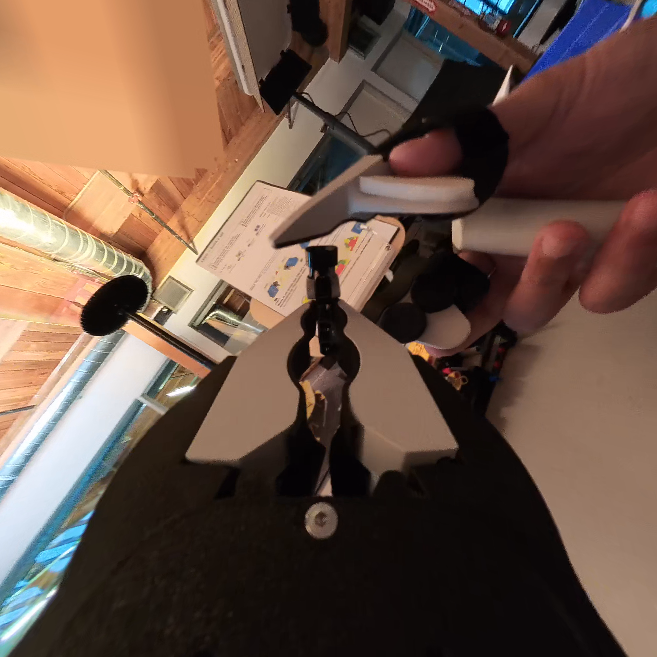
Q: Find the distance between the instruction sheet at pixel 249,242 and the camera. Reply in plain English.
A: Measured from the camera, the instruction sheet at pixel 249,242 is 0.689m away.
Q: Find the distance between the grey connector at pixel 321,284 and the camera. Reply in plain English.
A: Measured from the camera, the grey connector at pixel 321,284 is 0.128m away.
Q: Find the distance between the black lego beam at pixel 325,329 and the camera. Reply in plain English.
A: Measured from the camera, the black lego beam at pixel 325,329 is 0.138m away.
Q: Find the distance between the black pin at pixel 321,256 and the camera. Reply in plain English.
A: Measured from the camera, the black pin at pixel 321,256 is 0.124m away.
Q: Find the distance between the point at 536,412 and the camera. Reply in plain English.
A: Measured from the camera, the point at 536,412 is 0.200m away.
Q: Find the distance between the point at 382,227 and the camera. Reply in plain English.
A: Measured from the camera, the point at 382,227 is 0.589m away.
